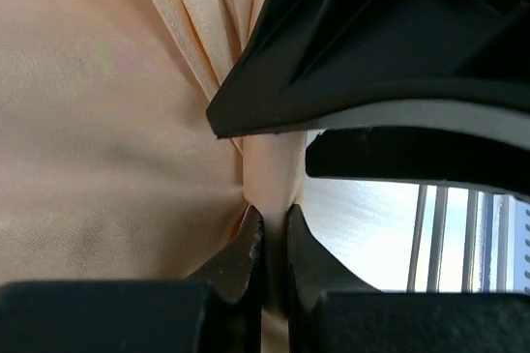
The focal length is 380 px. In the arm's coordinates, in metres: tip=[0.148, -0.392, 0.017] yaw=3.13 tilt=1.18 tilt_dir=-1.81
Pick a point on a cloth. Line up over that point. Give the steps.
Cloth: pixel (103, 39)
Where the gripper would land: (273, 214)
Gap right in the image ≈ -0.067 m
Gap up in the image ≈ 0.063 m
Image right, in the arm's axes = (cos(yaw), sin(yaw)) = (cos(3.13), sin(3.13)) = (-1.000, 0.012)
Image up, in the arm's axes = (-sin(yaw), cos(yaw)) = (-0.012, -1.000)
Move = gap right * image right + gap up * image up = -0.067 * (-1.000, 0.012) + 0.063 * (-0.012, -1.000) = (0.066, -0.064) m
Target = tip + move = (0.148, -0.392) + (0.066, -0.064) = (0.214, -0.456) m
Distance to move = sqrt(0.066^2 + (-0.064)^2) = 0.092 m
Lined up to begin with (within 0.02 m)? 0.092 >= 0.02, so no
